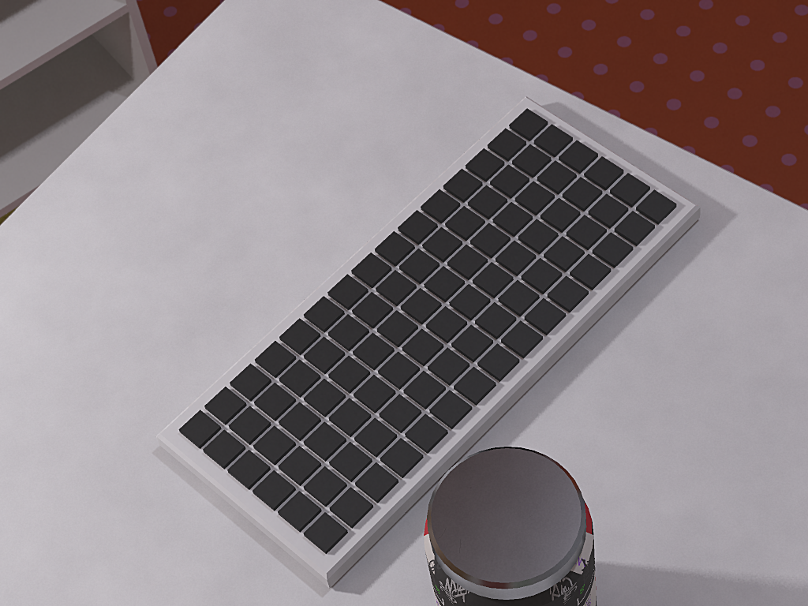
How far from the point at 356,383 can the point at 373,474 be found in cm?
5.7

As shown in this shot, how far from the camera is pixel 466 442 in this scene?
983 mm

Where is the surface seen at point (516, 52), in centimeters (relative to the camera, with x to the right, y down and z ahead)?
(13.3, -29.6, 221.3)

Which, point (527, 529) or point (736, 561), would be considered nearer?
point (527, 529)

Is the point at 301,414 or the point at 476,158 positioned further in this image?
the point at 476,158

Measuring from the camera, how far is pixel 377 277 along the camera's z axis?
1040 millimetres

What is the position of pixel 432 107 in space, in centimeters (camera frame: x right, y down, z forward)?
(1.7, -11.7, 112.6)

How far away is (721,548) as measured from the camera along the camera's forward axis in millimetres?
946

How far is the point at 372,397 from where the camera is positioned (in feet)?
3.27

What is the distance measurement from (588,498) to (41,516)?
290 mm

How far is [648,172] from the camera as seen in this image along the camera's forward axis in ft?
3.55

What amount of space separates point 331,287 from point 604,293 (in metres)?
0.15

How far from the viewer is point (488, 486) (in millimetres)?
844

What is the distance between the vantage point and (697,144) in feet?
6.92

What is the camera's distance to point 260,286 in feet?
3.50

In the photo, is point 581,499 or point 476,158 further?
point 476,158

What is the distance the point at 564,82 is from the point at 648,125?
0.12 meters

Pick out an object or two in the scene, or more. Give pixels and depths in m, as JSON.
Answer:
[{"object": "jar", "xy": [510, 533], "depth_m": 0.830}]
